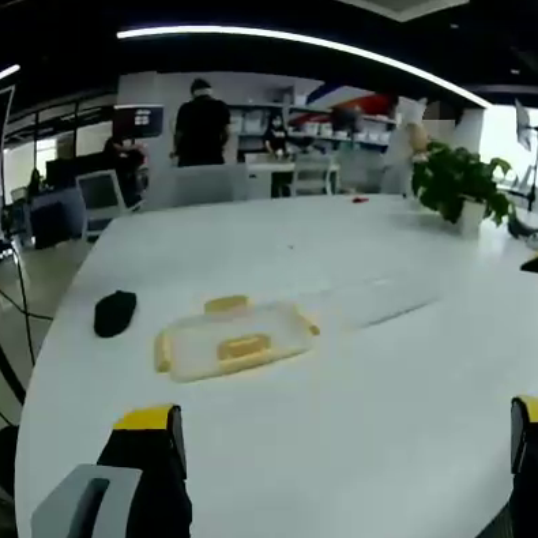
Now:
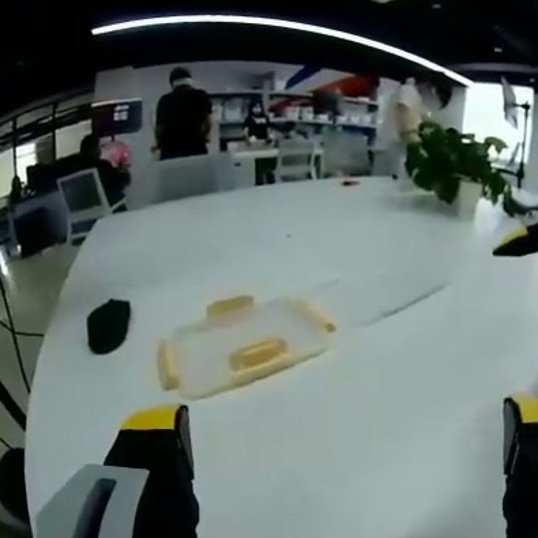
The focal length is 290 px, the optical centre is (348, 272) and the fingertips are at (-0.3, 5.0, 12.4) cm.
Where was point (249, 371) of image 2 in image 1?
[236, 361]
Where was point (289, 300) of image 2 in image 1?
[284, 304]
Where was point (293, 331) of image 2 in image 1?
[281, 330]
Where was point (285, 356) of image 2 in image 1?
[269, 351]
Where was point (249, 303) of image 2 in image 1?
[243, 303]
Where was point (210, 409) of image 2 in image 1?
[199, 392]
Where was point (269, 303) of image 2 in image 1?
[265, 305]
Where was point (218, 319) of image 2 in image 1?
[213, 315]
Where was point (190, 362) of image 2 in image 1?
[183, 349]
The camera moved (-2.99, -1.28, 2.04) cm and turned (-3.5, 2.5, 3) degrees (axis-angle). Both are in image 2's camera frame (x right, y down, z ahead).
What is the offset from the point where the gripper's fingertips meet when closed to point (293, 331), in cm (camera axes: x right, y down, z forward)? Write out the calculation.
Match in image 1: (281, 330)
Lens distortion: small
Corrected for the turn = (281, 330) rotated by (3.5, -2.5, -3) degrees = (271, 316)
Shift in x = 271 − 293 = -22 px
Pixels from centre = 271 − 348 = -77 px
Depth = (focal length × move right − pixels from centre × move ahead) ÷ shift = (290 × (-2.99) − (-77) × 2.04) ÷ (-22) = (-867.1 − (-157.08)) ÷ (-22) = -710.02 ÷ (-22) = 32.3 cm
Right of the camera ≈ -6.3 cm
Down from the camera ≈ 6.8 cm
From the fingertips = (right, down, depth) − fingertips = (-6.3, 6.8, 32.3) − (-0.3, 5.0, 12.4) = (-6.0, 1.8, 19.9) cm
Between the fingers? no
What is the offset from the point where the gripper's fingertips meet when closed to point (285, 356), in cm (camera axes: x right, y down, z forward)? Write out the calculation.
Match in image 1: (269, 351)
Lens distortion: small
Corrected for the turn = (269, 351) rotated by (3.5, -2.5, -3) degrees = (260, 337)
Shift in x = 260 − 285 = -25 px
Pixels from centre = 260 − 348 = -88 px
Depth = (focal length × move right − pixels from centre × move ahead) ÷ shift = (290 × (-2.99) − (-88) × 2.04) ÷ (-25) = (-867.1 − (-179.52)) ÷ (-25) = -687.58 ÷ (-25) = 27.5 cm
Right of the camera ≈ -6.3 cm
Down from the camera ≈ 8.3 cm
From the fingertips = (right, down, depth) − fingertips = (-6.3, 8.3, 27.5) − (-0.3, 5.0, 12.4) = (-6.0, 3.3, 15.1) cm
Between the fingers? no
